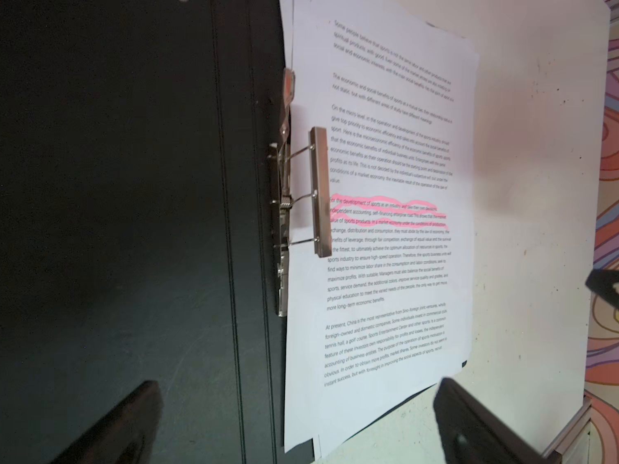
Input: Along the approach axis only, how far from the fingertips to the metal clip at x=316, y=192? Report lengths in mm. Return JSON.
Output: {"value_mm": 96}
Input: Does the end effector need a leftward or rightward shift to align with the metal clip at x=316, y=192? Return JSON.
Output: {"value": "right"}
